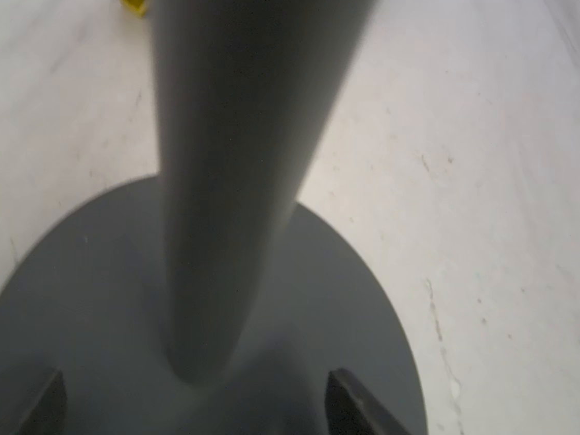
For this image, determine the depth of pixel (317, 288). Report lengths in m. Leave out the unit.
0.135
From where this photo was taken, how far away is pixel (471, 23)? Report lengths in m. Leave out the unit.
0.284
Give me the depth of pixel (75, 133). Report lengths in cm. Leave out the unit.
14.3
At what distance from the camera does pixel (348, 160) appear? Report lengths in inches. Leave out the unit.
7.1
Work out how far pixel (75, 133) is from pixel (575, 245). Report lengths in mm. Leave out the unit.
226
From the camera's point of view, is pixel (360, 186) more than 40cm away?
nope
